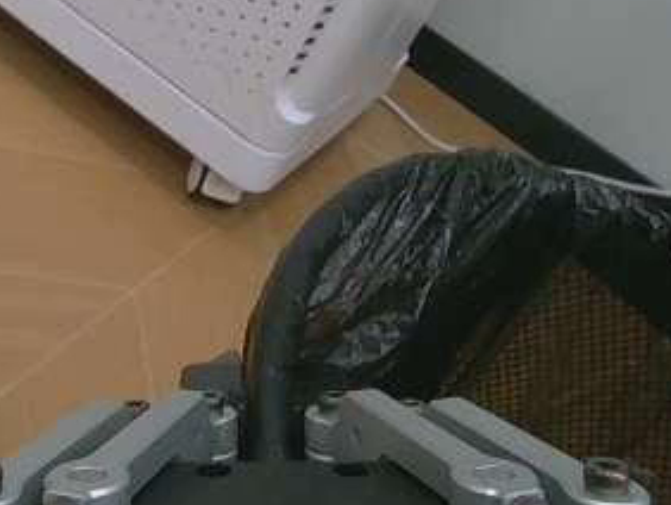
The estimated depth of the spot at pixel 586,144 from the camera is 116 cm.
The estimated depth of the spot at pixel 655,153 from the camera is 114 cm.
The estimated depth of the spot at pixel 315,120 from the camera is 75 cm.
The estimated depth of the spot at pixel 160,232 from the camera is 76 cm.
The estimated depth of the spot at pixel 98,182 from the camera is 77 cm.
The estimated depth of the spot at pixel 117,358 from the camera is 65 cm.
